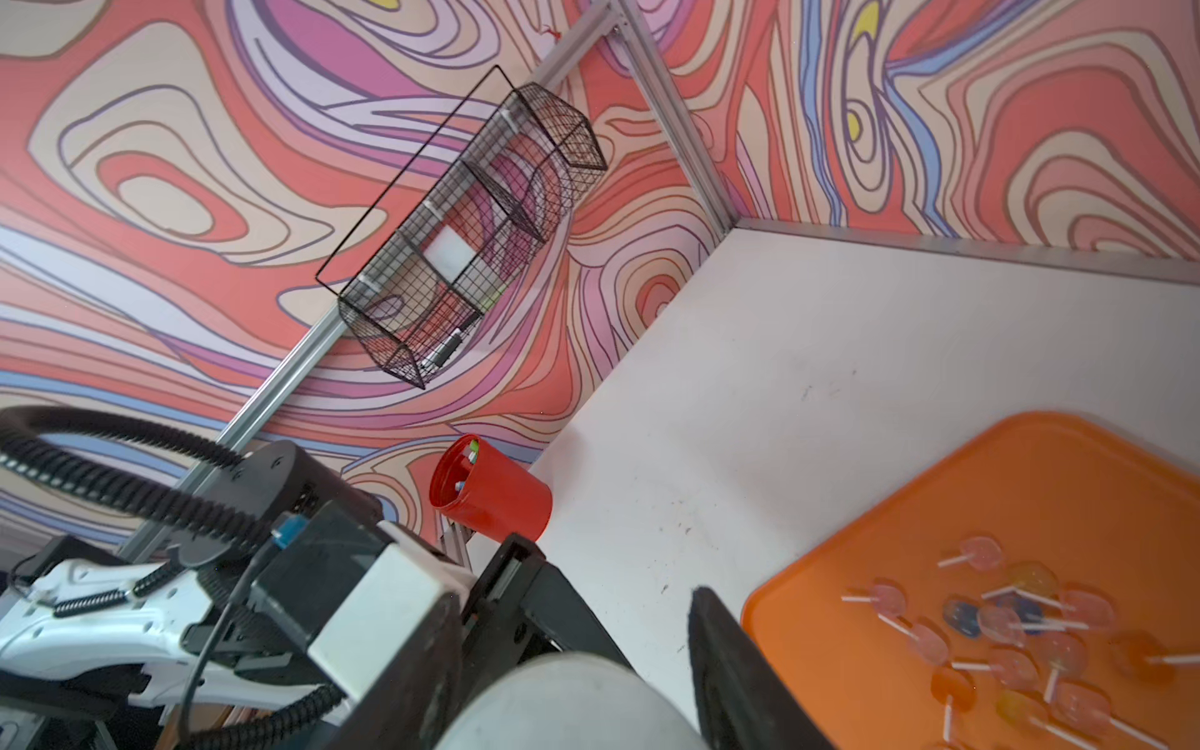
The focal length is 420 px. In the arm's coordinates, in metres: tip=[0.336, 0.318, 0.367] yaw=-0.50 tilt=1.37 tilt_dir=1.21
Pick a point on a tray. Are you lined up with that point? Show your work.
Tray: pixel (1072, 480)
Where the gripper would land if it went straight down: below the picture
Offset right in the picture ≈ 0.205 m
Offset up in the picture ≈ 0.150 m
Picture right, in the arm's axes = (cos(yaw), sin(yaw)) = (cos(-0.50), sin(-0.50)) = (0.878, -0.479)
Picture up, in the arm's axes = (-sin(yaw), cos(yaw)) = (0.479, 0.878)
Move = offset right × picture right + offset up × picture up = 0.205 × (0.878, -0.479) + 0.150 × (0.479, 0.878) = (0.252, 0.034) m
New position = tip + move = (0.336, 0.318) + (0.252, 0.034) = (0.588, 0.352) m
Distance to move = √(0.252² + 0.034²) = 0.254 m
Lined up (within 0.02 m)? 0.254 ≥ 0.02, so no
